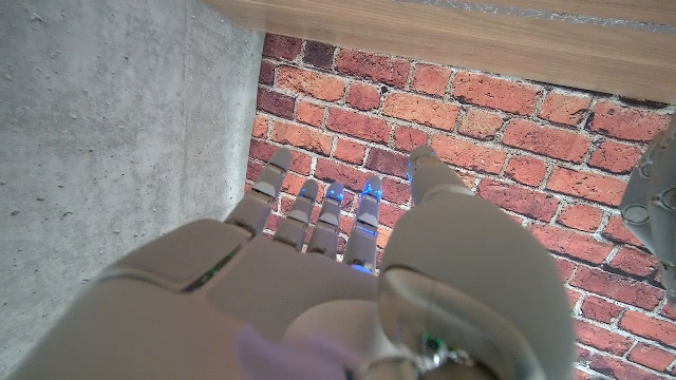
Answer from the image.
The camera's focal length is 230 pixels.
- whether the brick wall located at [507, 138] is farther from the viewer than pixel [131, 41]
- Yep.
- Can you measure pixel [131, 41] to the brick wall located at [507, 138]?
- 79.2 cm.
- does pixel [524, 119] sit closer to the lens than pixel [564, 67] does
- Nope.
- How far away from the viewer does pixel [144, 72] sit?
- 45.1 cm.
